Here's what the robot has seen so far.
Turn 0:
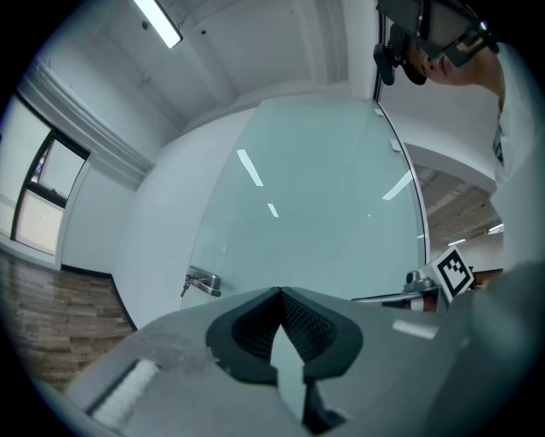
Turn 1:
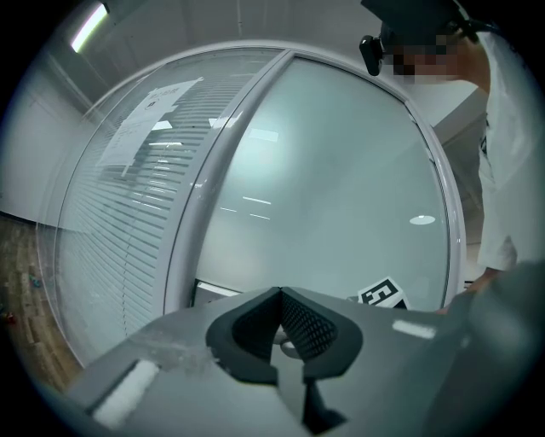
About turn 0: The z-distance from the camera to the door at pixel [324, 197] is 43.5 cm.
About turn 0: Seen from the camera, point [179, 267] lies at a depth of 55.9 cm.
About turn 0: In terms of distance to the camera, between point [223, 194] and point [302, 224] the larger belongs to point [223, 194].
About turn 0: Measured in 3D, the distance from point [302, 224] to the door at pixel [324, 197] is 12.7 cm.
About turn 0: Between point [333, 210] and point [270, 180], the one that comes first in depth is point [333, 210].
